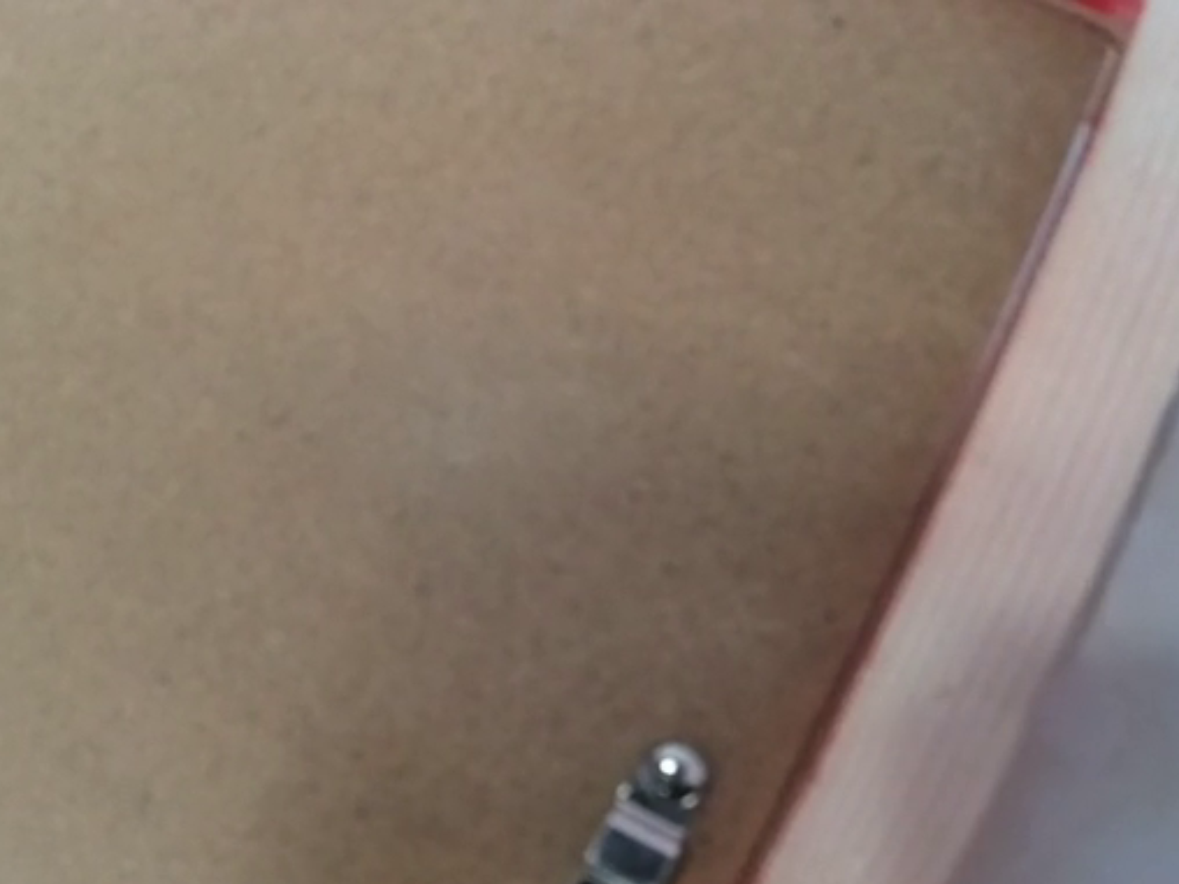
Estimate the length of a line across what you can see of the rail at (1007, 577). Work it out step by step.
Real size ≈ 1.8 cm
Endpoints: (923, 538), (1083, 612)
Size in the image = √((1083 − 923)² + (612 − 538)²) = 176 px
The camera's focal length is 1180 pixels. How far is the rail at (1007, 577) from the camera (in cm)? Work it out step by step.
Distance = focal length × real size ÷ size in the image = 1180 × 1.8 ÷ 176 = 12.1 cm
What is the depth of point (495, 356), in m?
0.125
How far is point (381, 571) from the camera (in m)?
0.125
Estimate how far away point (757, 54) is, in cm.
12.4
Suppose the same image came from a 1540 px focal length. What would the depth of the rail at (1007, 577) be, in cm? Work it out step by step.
Distance = focal length × real size ÷ size in the image = 1540 × 1.8 ÷ 176 = 15.8 cm
